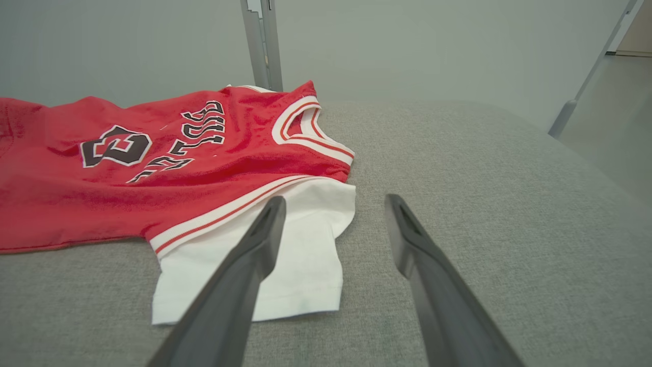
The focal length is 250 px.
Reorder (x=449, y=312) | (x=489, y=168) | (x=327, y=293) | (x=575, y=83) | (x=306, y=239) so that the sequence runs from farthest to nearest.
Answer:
(x=575, y=83) > (x=489, y=168) > (x=306, y=239) > (x=327, y=293) > (x=449, y=312)

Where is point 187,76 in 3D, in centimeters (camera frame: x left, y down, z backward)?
(37.0, -28.3, -66.6)

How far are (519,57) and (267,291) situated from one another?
0.905 meters

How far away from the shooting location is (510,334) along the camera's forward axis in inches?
5.94

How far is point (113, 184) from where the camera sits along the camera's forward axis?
0.225m

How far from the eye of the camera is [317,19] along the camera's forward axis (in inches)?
24.15

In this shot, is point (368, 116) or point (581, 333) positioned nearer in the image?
point (581, 333)

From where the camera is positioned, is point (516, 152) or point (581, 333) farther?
point (516, 152)

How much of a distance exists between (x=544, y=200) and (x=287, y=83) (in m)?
0.639

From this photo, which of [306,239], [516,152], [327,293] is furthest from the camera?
[516,152]

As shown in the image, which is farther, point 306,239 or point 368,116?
point 368,116

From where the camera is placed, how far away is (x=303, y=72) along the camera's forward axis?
0.688 m

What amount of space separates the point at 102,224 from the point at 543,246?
34.5 centimetres

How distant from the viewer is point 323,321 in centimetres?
15.2

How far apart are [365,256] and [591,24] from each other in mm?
979

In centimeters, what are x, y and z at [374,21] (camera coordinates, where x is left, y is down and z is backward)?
(-12.4, -40.3, -62.2)

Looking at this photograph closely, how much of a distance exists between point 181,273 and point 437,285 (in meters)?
0.161

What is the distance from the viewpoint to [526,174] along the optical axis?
27.0cm

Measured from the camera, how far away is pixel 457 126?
35.2 cm

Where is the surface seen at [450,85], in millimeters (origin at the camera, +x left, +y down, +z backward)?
(-371, -285, -738)

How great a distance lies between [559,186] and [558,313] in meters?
0.156

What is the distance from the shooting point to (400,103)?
42.1 centimetres

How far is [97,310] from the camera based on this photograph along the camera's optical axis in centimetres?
15.3
